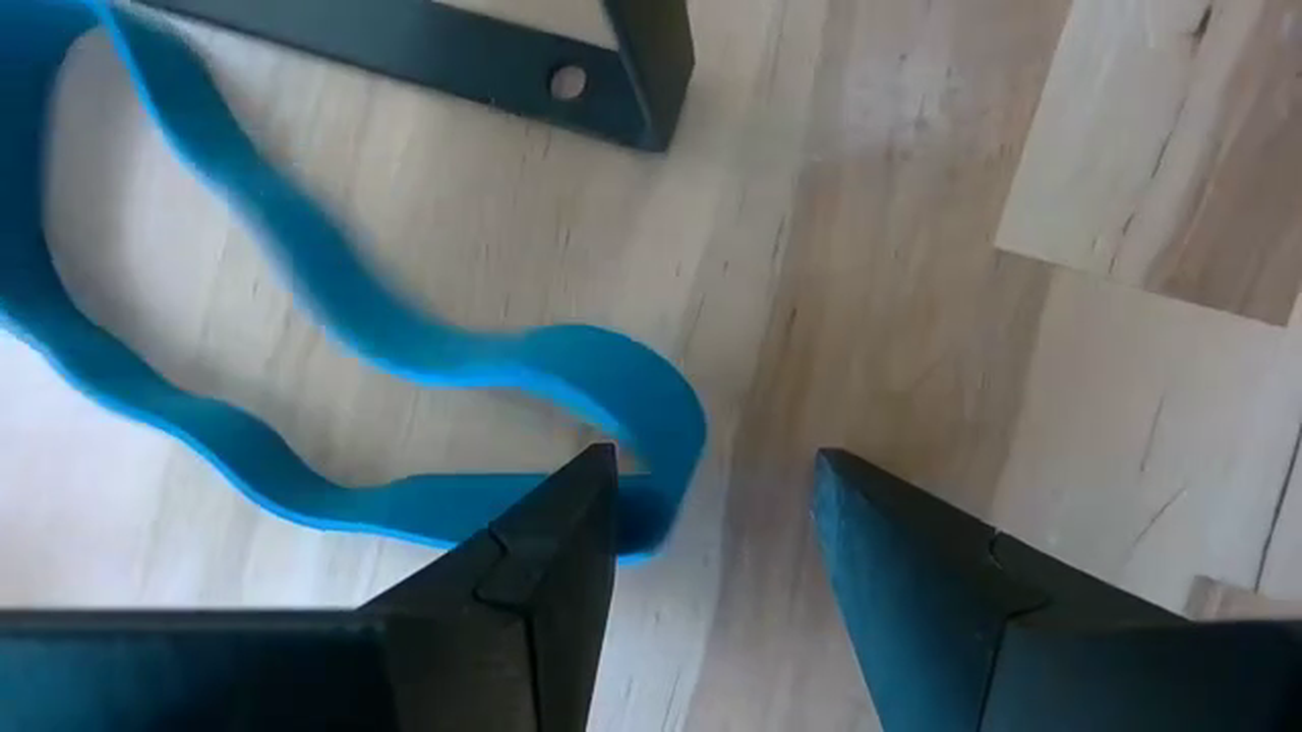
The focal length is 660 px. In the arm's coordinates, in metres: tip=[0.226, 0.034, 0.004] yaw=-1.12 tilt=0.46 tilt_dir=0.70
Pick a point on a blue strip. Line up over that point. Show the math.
Blue strip: pixel (572, 364)
Going straight down, the gripper lands at: (716, 485)
Offset right in the image ≈ -0.024 m
Offset up in the image ≈ 0.020 m
Image right, in the arm's axes = (cos(yaw), sin(yaw)) = (cos(-1.12), sin(-1.12)) = (0.436, -0.900)
Image up, in the arm's axes = (-sin(yaw), cos(yaw)) = (0.900, 0.436)
Move = offset right × image right + offset up × image up = -0.024 × (0.436, -0.900) + 0.020 × (0.900, 0.436) = (0.008, 0.030) m
New position = tip + move = (0.226, 0.034) + (0.008, 0.030) = (0.234, 0.064) m
Distance to move = √(0.008² + 0.030²) = 0.031 m
Lined up before the move (within 0.02 m)? 0.031 ≥ 0.02, so no
